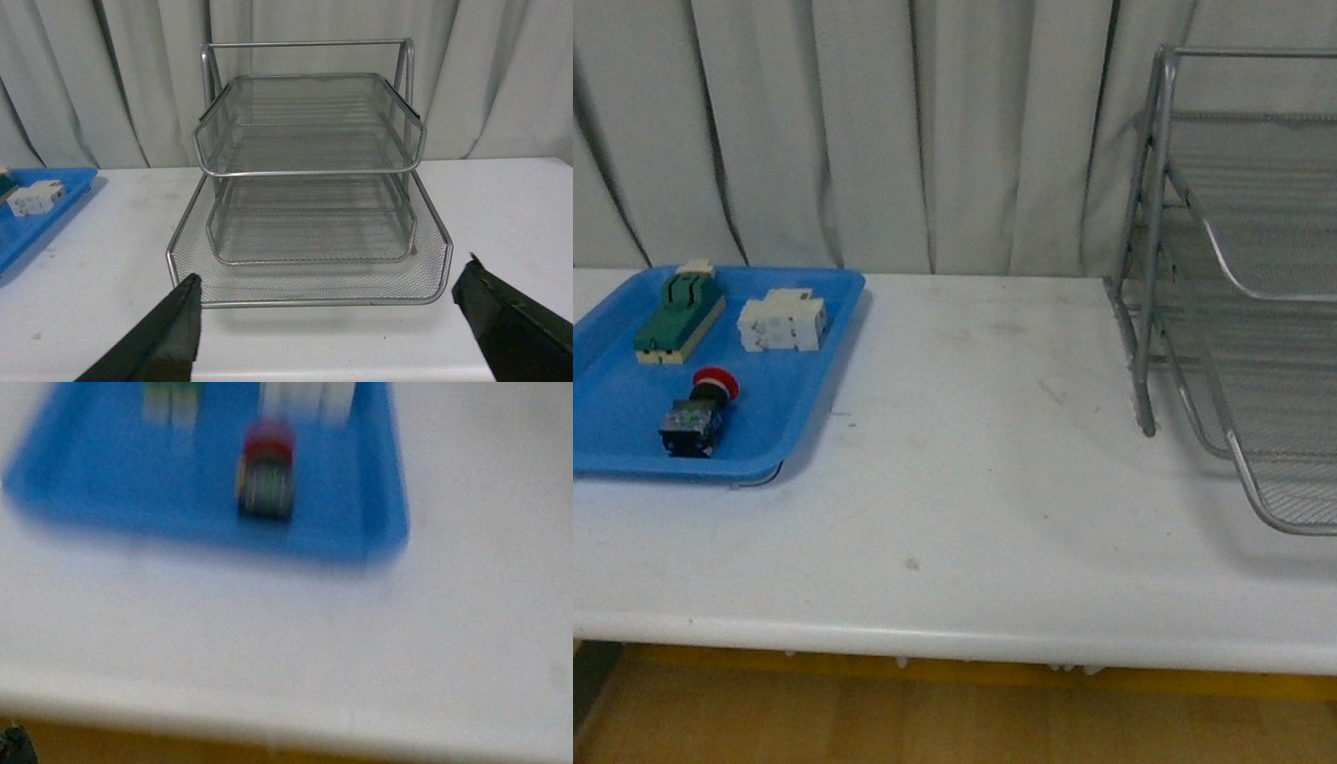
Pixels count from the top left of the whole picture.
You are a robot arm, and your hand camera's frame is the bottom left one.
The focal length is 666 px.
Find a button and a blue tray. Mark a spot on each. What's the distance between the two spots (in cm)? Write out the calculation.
Button: at (266, 478), depth ≈ 43.8 cm
Blue tray: at (98, 468), depth ≈ 48.6 cm
Offset across the image ≈ 12.1 cm
Depth offset = 48.6 - 43.8 = 4.8 cm
Distance = √(offset across the image² + depth offset²) = √(12.1² + 4.8²) = 13.0 cm
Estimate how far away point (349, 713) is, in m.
0.369
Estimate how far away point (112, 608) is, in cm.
40.3
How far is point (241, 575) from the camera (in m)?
0.433
